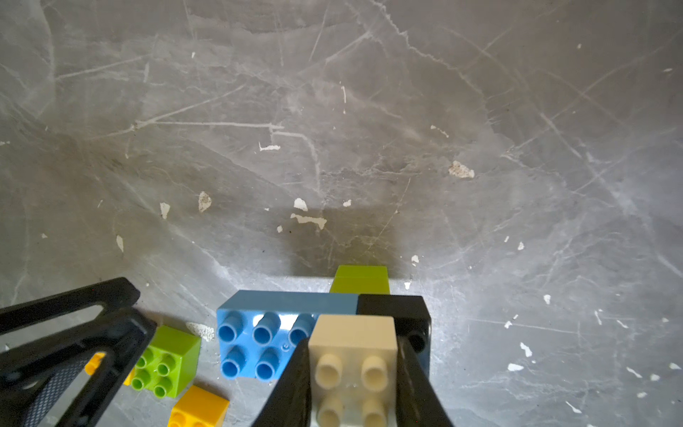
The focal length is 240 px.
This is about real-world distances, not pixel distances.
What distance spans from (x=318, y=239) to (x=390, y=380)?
88 millimetres

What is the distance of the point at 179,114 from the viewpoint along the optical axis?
0.14m

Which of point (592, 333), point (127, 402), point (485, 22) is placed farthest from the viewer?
point (127, 402)

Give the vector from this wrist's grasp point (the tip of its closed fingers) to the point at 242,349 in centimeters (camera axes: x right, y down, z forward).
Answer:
(-5.1, 0.8, 1.5)

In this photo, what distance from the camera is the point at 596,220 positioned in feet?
0.45

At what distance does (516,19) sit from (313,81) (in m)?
0.11

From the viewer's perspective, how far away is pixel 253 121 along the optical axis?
0.455ft

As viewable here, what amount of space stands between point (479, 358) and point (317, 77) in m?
0.19

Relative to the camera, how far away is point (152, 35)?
0.13 m

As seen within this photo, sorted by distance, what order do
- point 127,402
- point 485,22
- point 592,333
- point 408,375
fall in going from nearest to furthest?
point 408,375 → point 485,22 → point 592,333 → point 127,402

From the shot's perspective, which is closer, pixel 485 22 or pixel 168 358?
pixel 485 22

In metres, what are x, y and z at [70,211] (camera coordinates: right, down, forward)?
(-0.182, -0.002, 0.154)

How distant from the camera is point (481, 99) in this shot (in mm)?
130

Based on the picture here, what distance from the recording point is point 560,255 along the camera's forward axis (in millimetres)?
141

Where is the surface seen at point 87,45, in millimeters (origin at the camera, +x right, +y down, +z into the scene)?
(-152, -91, 137)

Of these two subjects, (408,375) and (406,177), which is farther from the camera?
(406,177)

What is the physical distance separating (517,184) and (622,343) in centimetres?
11.7

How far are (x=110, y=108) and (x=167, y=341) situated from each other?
139 mm

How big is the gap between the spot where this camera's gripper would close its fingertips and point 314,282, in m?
0.06

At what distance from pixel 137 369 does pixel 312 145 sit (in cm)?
17.3

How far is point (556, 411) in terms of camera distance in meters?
0.16

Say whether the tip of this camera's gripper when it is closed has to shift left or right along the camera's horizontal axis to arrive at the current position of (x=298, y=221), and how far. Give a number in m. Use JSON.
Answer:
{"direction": "left", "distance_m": 0.032}

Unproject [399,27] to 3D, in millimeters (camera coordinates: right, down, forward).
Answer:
(26, -93, 127)

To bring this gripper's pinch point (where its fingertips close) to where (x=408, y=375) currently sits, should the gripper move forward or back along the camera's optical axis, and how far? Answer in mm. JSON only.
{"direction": "back", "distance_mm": 23}

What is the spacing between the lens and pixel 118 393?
0.18 metres

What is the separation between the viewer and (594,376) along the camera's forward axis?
5.96 inches
